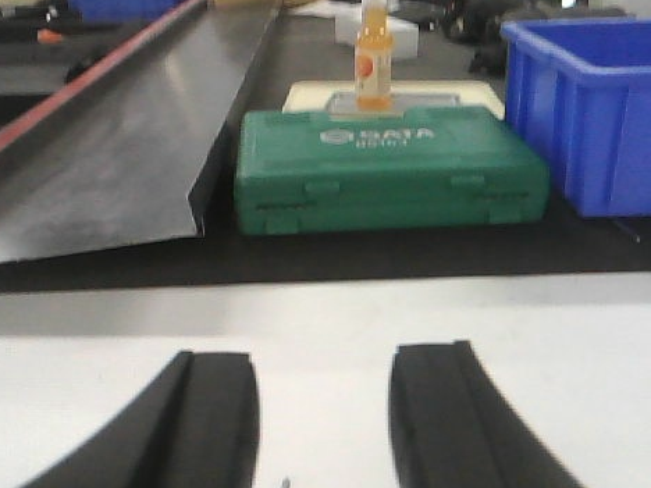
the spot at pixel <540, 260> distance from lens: 74.6 cm.
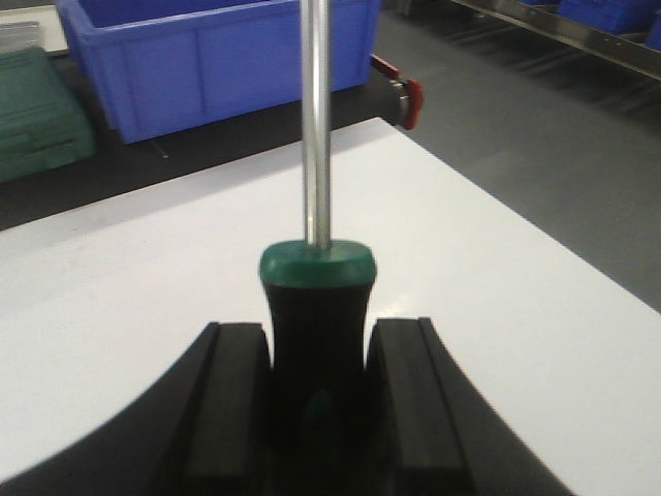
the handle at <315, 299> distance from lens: 10.5 cm.
